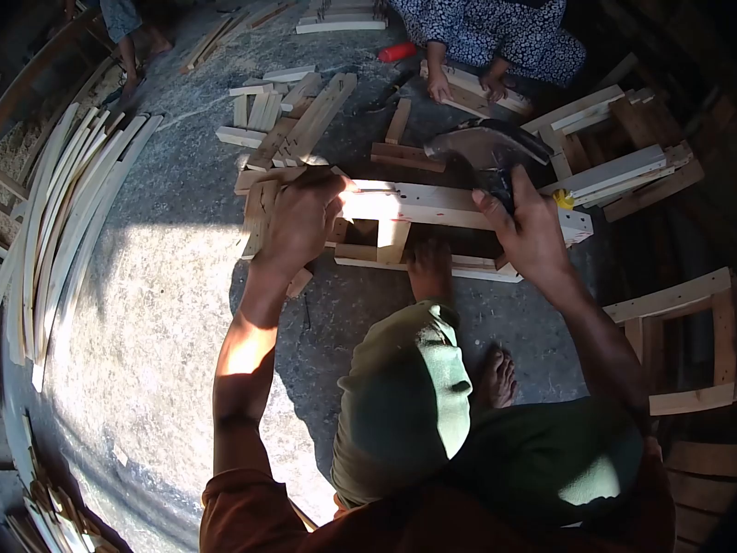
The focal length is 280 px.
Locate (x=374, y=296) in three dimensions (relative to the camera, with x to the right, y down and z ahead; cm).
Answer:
(1.4, 4.4, 63.2)

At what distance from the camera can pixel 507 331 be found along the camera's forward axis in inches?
23.75

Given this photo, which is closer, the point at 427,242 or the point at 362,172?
the point at 427,242

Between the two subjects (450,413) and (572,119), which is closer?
(450,413)

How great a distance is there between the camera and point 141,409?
54.7cm

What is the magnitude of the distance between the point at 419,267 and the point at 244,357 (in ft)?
1.273

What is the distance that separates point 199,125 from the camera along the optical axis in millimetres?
837

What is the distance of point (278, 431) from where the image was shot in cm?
54.4

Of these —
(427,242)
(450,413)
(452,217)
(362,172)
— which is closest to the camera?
(450,413)

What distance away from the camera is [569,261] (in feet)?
0.766

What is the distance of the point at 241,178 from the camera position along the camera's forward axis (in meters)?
0.709

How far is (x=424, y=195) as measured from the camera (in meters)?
0.362

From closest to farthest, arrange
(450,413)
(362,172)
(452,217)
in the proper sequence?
(450,413)
(452,217)
(362,172)

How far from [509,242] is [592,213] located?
2.593 ft

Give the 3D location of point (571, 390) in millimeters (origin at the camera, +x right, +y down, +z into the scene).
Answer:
(529, 293, 549)

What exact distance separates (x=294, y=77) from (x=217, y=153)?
0.426 m

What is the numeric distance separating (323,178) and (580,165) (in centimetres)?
84.4

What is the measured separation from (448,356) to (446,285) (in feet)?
1.216

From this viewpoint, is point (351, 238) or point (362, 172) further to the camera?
point (362, 172)

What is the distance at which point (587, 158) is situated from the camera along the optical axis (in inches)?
25.68

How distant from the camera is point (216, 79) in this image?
0.949 m

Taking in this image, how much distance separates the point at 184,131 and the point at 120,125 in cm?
55.2

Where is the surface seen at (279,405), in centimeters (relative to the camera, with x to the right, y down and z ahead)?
(-19.6, 28.7, 56.1)
